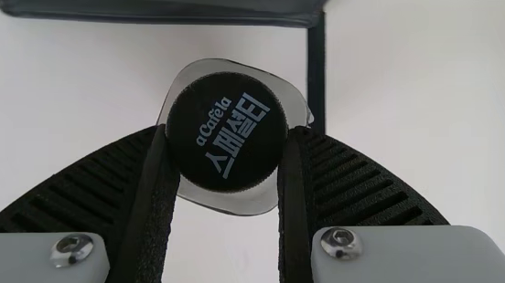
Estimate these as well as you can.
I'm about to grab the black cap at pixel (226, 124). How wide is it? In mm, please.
36 millimetres

